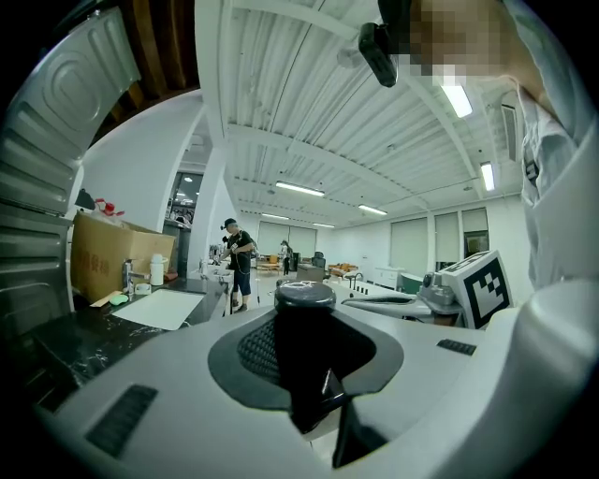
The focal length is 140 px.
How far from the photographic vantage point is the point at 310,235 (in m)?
5.722

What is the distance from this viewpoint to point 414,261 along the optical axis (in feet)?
13.328

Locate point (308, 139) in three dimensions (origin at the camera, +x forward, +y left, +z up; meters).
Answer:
(2.039, -0.127, 1.561)

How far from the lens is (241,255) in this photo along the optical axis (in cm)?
218.8

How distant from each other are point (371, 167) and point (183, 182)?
803.6 cm

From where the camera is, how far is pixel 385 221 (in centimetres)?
498.1

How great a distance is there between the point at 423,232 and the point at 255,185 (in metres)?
5.534

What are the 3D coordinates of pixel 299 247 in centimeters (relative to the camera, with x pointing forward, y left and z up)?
(554.7, 6.3, -48.2)

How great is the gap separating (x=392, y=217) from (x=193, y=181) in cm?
921.8

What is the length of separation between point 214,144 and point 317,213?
4.180 meters

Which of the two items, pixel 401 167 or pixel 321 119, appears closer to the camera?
pixel 321 119

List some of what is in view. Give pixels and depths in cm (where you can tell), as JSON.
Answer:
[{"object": "sink counter", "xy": [164, 307]}, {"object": "person", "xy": [238, 272], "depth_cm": 218.2}]

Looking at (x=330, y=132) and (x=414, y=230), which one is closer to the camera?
(x=330, y=132)

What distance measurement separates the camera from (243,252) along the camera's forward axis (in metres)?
2.199

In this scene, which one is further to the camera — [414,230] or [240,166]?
[414,230]

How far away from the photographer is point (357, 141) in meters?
1.918

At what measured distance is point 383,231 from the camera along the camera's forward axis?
4.992m

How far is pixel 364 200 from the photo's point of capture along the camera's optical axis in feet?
13.738
